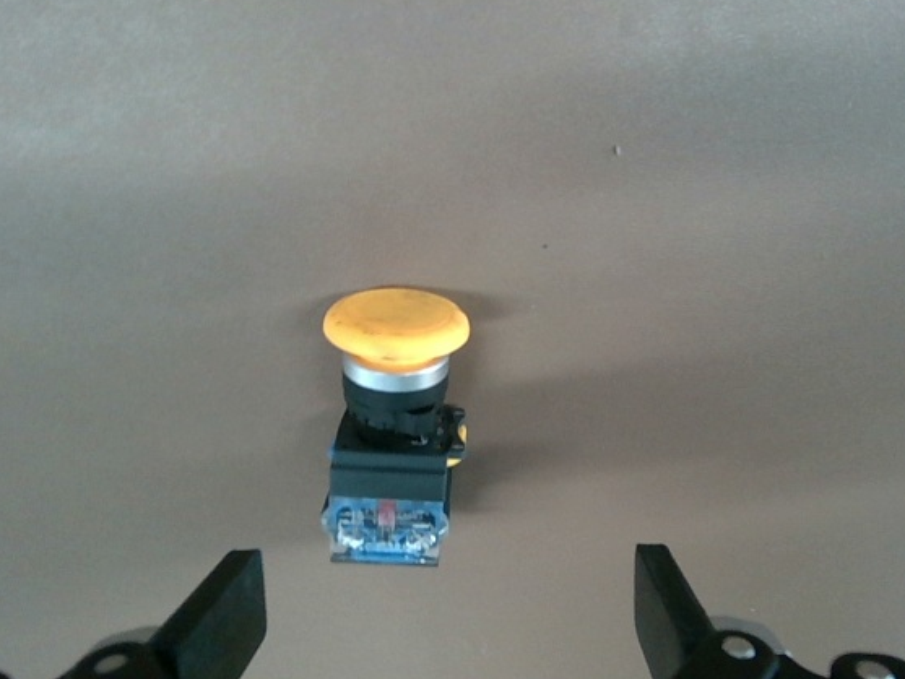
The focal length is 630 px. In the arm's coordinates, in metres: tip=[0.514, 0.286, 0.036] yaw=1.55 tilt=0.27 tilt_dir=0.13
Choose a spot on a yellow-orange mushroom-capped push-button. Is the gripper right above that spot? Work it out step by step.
Yellow-orange mushroom-capped push-button: at (398, 447)
Where the gripper would land: (454, 509)
Error right in the picture ≈ -0.014 m
Error up in the picture ≈ 0.022 m
Picture right, in the arm's axes = (cos(yaw), sin(yaw)) = (cos(1.55), sin(1.55)) = (0.021, 1.000)
Picture up, in the arm's axes = (-sin(yaw), cos(yaw)) = (-1.000, 0.021)
Move = error right × picture right + error up × picture up = -0.014 × (0.021, 1.000) + 0.022 × (-1.000, 0.021) = (-0.022, -0.014) m
New position = tip + move = (0.514, 0.286) + (-0.022, -0.014) = (0.492, 0.272) m
Distance to move = √((-0.022)² + (-0.014)²) = 0.026 m
Lined up (within 0.02 m)? 0.026 ≥ 0.02, so no
